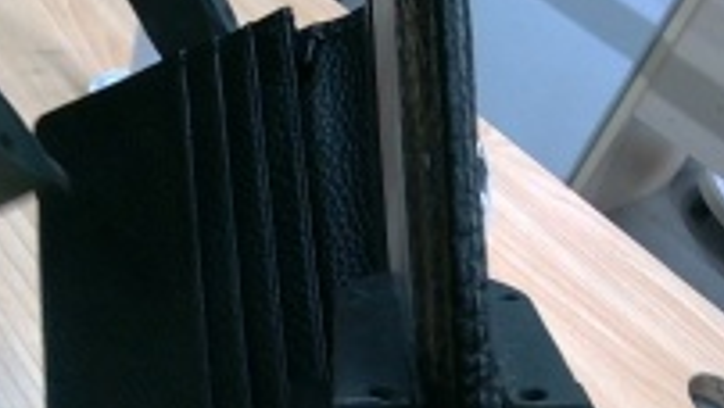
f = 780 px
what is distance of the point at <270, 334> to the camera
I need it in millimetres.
about 163 millimetres
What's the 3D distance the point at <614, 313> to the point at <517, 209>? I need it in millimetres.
about 97 millimetres
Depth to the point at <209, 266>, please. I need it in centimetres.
about 17.5 centimetres
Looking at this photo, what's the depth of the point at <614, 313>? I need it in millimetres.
about 460 millimetres
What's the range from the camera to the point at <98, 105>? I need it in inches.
about 7.9 inches
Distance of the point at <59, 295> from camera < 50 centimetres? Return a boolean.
true
